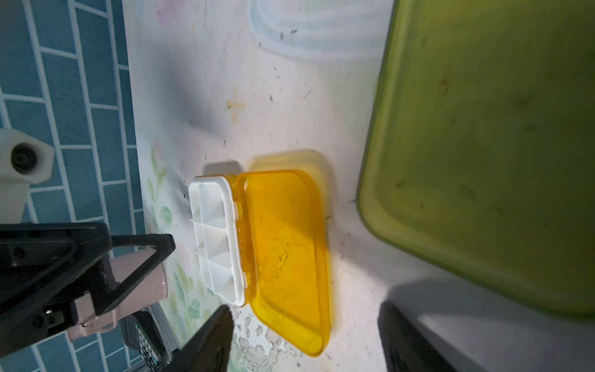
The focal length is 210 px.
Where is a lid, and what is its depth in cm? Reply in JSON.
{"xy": [279, 241], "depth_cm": 13.3}
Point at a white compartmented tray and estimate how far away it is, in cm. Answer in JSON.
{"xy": [209, 190], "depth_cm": 15.9}
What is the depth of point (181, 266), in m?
0.28
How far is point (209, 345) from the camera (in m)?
0.07
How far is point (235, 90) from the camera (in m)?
0.14
